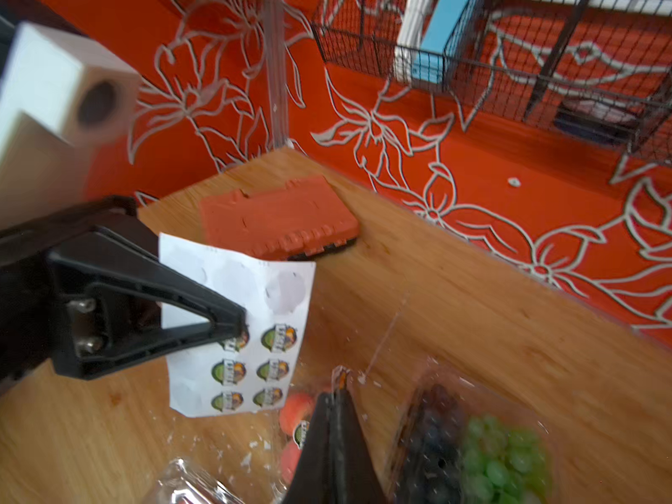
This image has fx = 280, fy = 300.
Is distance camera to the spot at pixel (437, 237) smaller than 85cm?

Yes.

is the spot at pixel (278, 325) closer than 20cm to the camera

Yes.

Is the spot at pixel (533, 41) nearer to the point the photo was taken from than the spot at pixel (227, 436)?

No.

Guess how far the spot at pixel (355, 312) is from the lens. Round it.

47cm.

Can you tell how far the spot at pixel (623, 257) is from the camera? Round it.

49cm.

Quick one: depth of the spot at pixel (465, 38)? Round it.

40cm.

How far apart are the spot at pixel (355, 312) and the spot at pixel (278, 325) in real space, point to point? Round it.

32cm.

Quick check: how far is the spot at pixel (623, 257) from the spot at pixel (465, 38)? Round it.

43cm.

